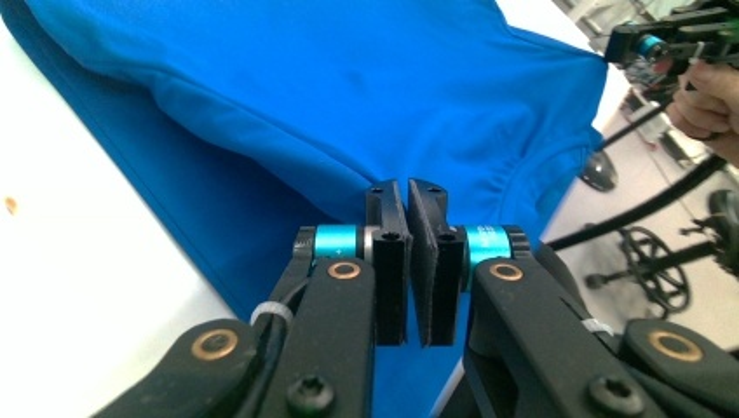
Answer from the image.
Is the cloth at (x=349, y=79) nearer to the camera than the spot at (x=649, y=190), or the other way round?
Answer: The cloth at (x=349, y=79).
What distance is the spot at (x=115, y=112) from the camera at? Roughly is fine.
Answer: 15 centimetres.
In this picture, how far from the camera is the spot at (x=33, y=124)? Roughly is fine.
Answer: 13 centimetres.
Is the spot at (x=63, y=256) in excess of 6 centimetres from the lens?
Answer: Yep.
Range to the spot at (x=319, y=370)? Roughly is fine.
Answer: 5 centimetres.
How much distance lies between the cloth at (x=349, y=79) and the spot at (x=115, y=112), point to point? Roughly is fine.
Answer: 12 centimetres.
